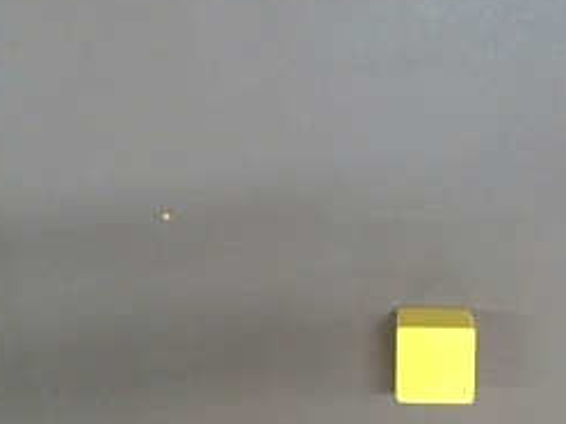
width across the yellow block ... 5.0 cm.
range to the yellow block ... 55.3 cm.
